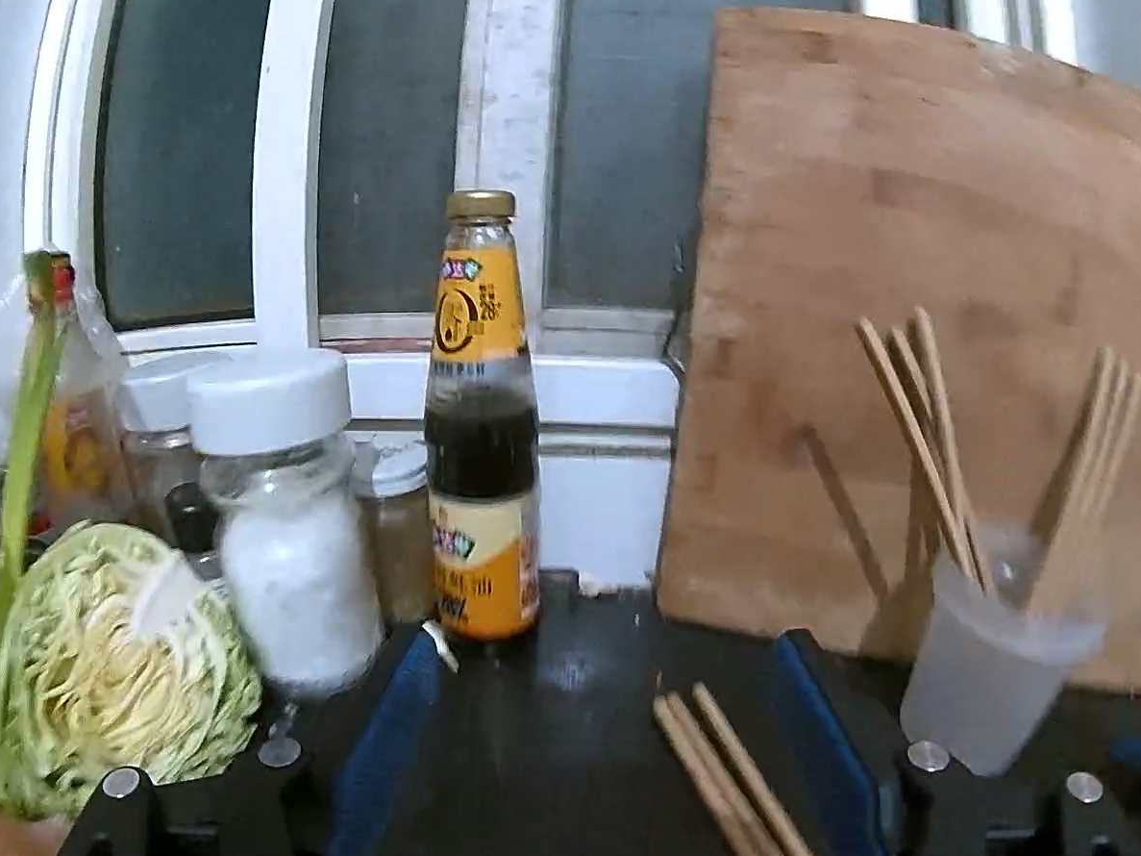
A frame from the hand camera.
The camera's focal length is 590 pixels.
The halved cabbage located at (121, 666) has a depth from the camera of 19.1 centimetres.
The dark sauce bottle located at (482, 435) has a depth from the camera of 27.4 centimetres.
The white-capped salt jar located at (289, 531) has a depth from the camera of 23.2 centimetres.
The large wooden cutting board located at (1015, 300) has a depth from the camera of 25.3 centimetres.
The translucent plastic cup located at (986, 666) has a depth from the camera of 21.0 centimetres.
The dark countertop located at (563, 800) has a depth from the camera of 23.3 centimetres.
